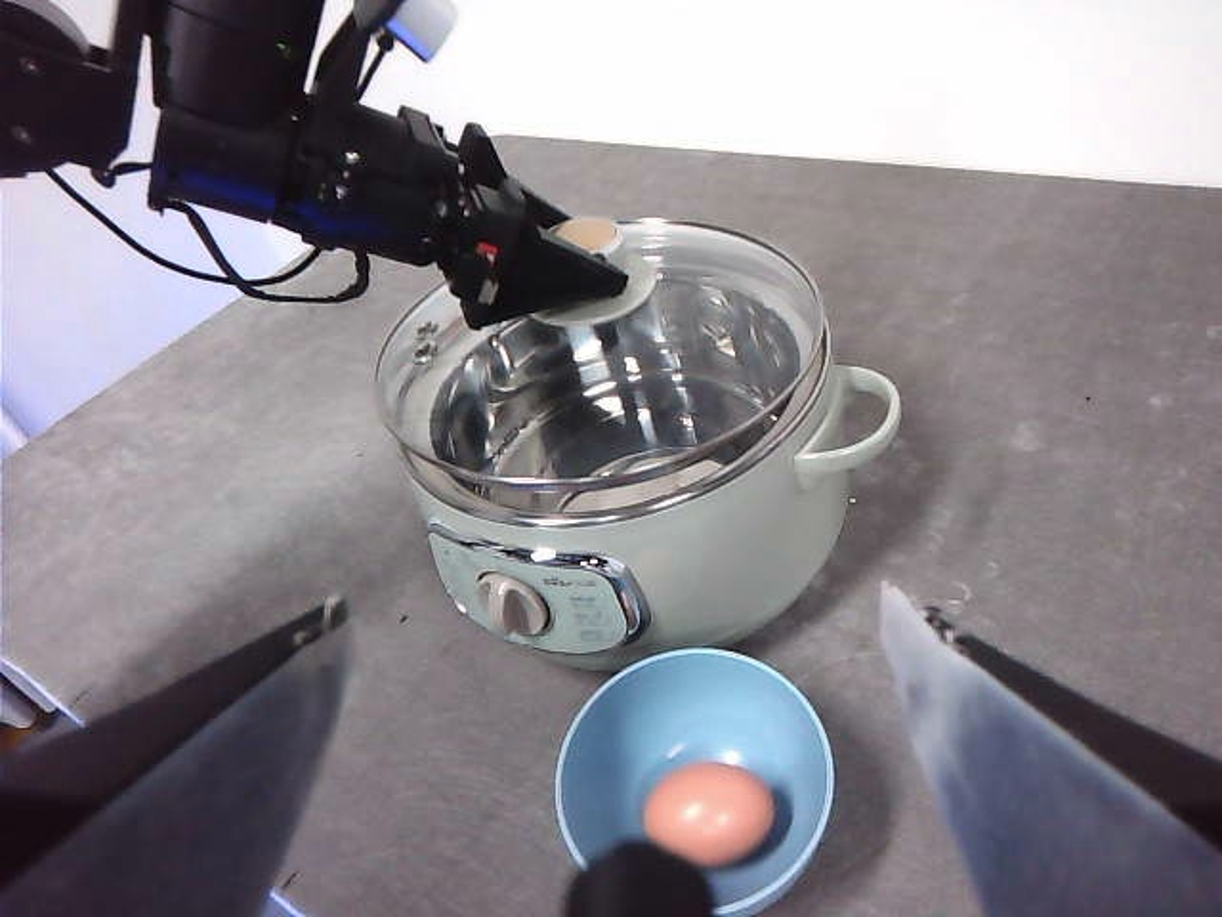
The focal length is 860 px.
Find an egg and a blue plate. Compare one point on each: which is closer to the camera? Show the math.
Egg: pixel (709, 810), depth ~ 37.3 cm
Blue plate: pixel (632, 736), depth ~ 41.7 cm
Depths: 37.3 < 41.7
Answer: egg
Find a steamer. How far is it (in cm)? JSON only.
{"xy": [743, 554], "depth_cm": 41.2}
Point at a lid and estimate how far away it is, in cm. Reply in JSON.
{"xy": [705, 327], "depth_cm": 52.3}
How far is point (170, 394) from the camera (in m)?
0.789
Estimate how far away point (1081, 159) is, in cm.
74.7
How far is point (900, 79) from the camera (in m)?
0.787
